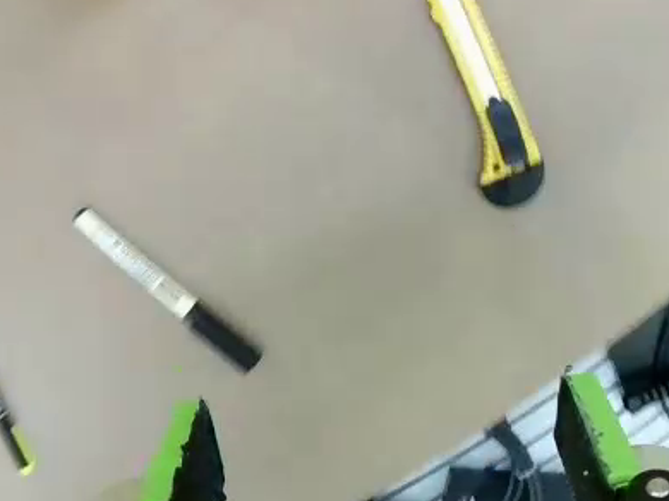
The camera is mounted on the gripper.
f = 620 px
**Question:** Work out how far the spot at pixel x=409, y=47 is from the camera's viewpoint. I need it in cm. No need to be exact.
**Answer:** Depth: 32 cm.

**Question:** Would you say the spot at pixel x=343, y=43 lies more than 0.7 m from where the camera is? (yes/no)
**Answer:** no

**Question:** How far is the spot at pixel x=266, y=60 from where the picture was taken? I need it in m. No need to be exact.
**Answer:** About 0.32 m from the camera.

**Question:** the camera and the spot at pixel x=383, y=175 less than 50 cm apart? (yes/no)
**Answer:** yes

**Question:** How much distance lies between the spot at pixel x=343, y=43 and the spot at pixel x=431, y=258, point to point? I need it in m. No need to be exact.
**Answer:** My estimate is 0.13 m.

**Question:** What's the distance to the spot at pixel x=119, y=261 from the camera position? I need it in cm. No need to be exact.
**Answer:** 35 cm or so.

